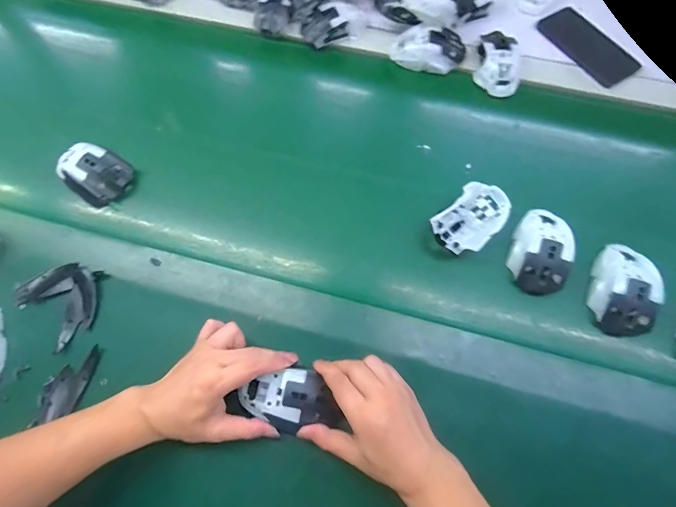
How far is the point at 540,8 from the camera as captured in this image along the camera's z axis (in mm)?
619

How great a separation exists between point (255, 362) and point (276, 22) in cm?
53.0

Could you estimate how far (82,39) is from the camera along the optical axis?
83.3 cm

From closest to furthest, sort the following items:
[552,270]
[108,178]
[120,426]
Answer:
1. [120,426]
2. [552,270]
3. [108,178]

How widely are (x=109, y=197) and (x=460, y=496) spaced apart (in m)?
0.55

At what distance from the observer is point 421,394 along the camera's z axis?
42.4 cm

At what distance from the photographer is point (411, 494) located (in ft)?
1.13

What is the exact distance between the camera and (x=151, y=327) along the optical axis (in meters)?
0.46

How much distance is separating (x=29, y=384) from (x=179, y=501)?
225 mm

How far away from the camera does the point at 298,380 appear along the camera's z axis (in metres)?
0.40

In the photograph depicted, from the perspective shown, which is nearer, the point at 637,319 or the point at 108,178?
the point at 637,319

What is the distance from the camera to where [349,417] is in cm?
36.7

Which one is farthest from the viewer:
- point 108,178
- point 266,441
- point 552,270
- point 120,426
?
point 108,178

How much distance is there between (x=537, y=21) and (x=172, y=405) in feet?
2.53

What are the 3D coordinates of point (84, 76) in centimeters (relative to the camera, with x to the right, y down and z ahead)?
(-64.1, -44.9, 93.9)

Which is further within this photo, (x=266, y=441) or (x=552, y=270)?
(x=552, y=270)

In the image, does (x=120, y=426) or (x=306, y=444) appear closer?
(x=120, y=426)

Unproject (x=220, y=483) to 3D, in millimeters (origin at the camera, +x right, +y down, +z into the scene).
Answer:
(-127, 250, 406)

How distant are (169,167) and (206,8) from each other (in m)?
0.59

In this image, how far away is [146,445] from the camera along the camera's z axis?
0.38 m

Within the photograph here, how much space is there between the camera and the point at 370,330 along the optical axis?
0.45 meters

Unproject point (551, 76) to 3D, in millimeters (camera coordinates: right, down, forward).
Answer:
(338, -279, 577)

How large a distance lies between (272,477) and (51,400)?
0.27 metres
